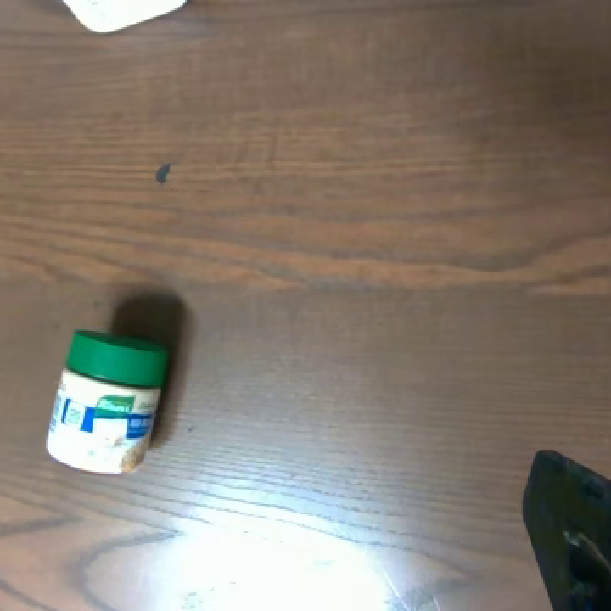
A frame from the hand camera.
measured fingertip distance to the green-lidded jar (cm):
26.7
